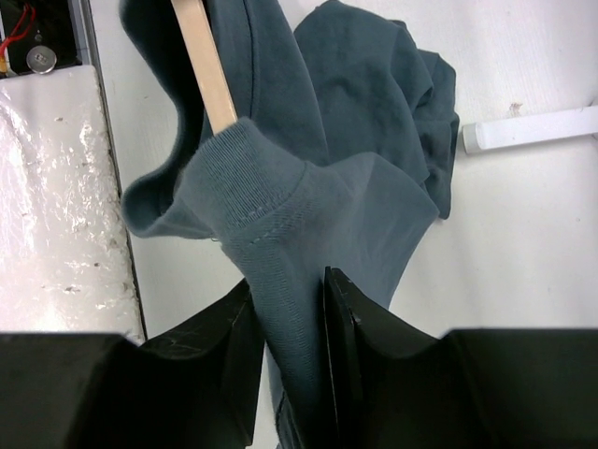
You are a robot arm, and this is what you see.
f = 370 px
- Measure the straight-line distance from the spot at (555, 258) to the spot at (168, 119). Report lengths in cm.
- About 44.7 cm.
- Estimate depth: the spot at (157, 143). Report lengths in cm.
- About 38.8 cm.
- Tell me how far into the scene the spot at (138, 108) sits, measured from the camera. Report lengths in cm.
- About 39.0 cm.
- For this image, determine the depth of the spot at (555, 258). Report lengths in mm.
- About 400 mm.
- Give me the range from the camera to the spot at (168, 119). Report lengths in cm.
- About 39.1 cm.
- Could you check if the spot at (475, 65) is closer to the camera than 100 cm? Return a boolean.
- True
